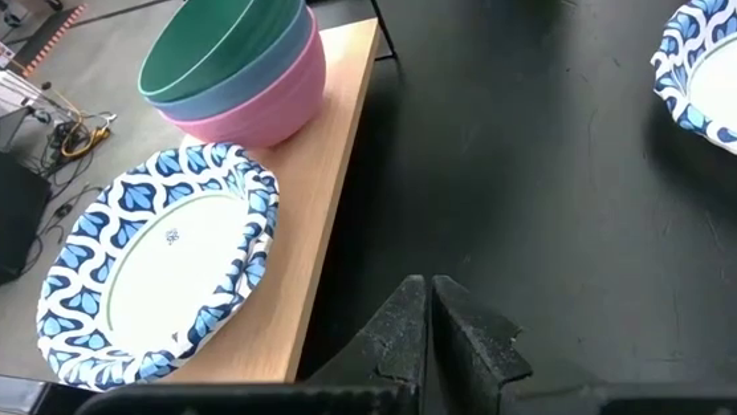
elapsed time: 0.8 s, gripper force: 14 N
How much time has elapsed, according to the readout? 0.8 s
Along the viewing direction, how far away is the surface at <398, 151> in cm? Use a full sentence. The distance from the camera to the surface at <398, 151> is 39.5 cm.
which of the surface at <40, 21> and the blue-patterned white bowl at <162, 268> does the camera see from farther away
Use a full sentence. For the surface at <40, 21> versus the blue-patterned white bowl at <162, 268>, the deeper object is the surface at <40, 21>.
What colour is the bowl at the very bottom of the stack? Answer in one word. Pink
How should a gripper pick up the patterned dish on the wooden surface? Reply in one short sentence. Pinch it gently by the rim and keep it level as it lifts.
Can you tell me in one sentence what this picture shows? A dark gripper points over a black surface beside a wooden board holding a stack of coloured bowls and a blue-and-white patterned dish, with another patterned dish at the right edge.
